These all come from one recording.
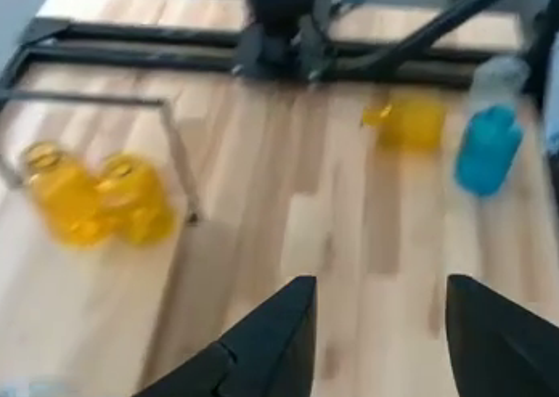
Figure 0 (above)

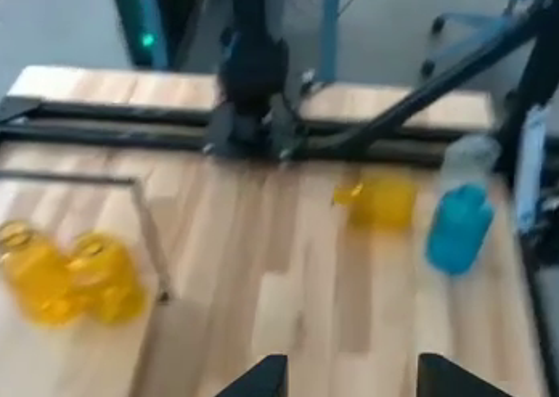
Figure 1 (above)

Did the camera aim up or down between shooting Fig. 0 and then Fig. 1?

Up.

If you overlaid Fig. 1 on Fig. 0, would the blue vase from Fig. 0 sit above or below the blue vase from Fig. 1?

Above.

